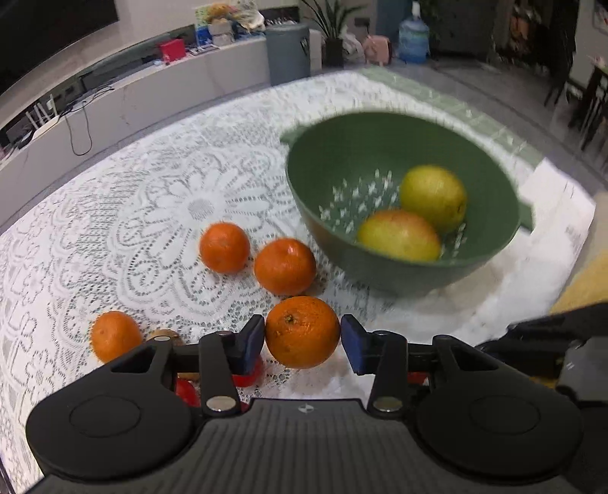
**In terms of distance from the camera, by what margin does pixel (153, 319) exceed pixel (222, 343)?**
roughly 11.9 centimetres

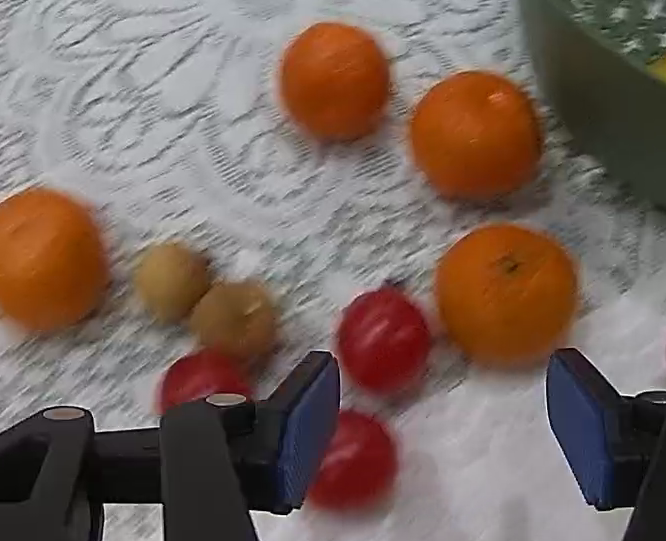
**In terms of distance from the camera, by what margin does pixel (210, 34) exceed pixel (590, 414)?**
roughly 20.9 centimetres

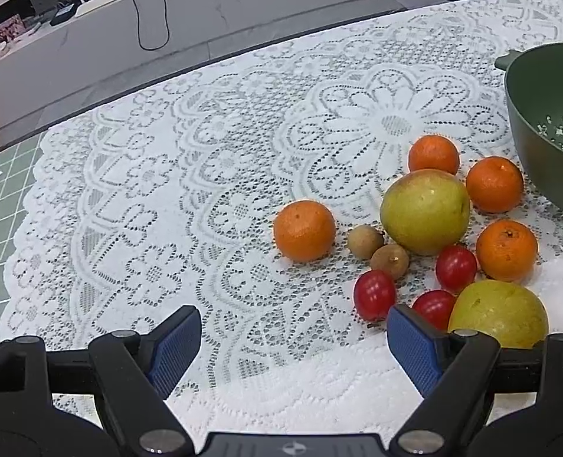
**In terms of distance from the camera, by what margin does pixel (560, 111) exceed pixel (396, 409)?**
roughly 11.2 centimetres

